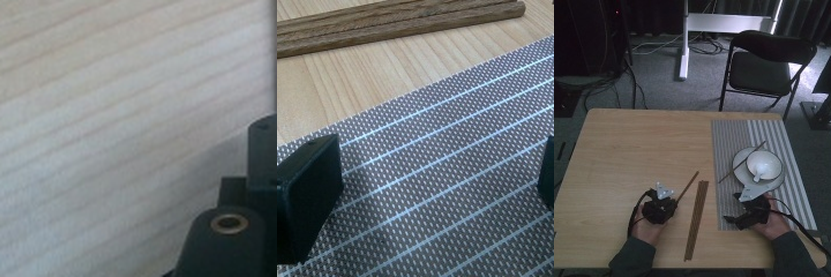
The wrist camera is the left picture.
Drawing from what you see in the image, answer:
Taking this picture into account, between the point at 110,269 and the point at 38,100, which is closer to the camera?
the point at 110,269

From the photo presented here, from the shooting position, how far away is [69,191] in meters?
0.115

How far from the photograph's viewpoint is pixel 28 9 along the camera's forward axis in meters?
0.141

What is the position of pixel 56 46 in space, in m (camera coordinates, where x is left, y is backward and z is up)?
(0.021, -0.134, 0.026)

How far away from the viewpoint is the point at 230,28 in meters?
0.131

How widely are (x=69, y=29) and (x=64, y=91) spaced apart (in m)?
0.021

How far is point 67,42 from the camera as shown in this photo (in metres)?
0.135

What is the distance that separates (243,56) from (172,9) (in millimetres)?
26

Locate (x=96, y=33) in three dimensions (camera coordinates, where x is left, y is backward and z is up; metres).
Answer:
(0.011, -0.135, 0.030)

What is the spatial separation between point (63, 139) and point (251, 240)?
6.8 cm

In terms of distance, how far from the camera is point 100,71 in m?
0.129

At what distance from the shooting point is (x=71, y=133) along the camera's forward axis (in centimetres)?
12.2

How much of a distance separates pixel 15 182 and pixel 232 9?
77 millimetres

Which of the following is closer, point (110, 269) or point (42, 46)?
point (110, 269)

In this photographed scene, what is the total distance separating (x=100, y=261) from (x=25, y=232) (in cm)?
1.9

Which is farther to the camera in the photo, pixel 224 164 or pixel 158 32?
pixel 158 32

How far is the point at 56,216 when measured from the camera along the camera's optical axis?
11.3 cm

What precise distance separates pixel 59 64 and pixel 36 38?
11 millimetres

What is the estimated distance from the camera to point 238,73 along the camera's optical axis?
0.124m

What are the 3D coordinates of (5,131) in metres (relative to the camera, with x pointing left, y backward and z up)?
(0.032, -0.125, 0.002)

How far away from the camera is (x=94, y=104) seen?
0.410 ft
